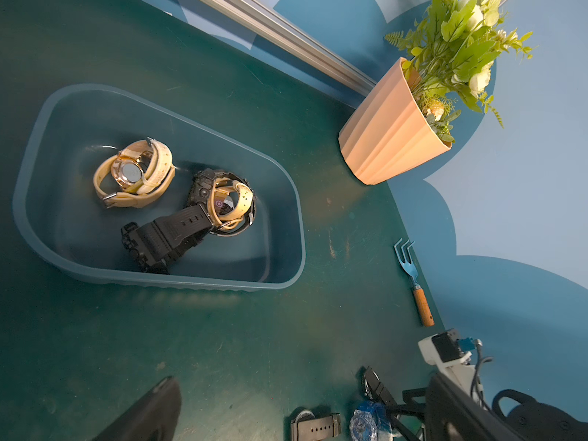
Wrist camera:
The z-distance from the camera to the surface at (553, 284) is 496 mm.
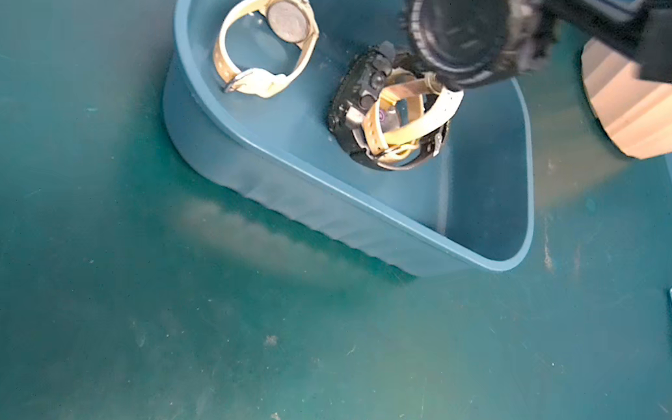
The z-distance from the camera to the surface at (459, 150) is 361 mm.
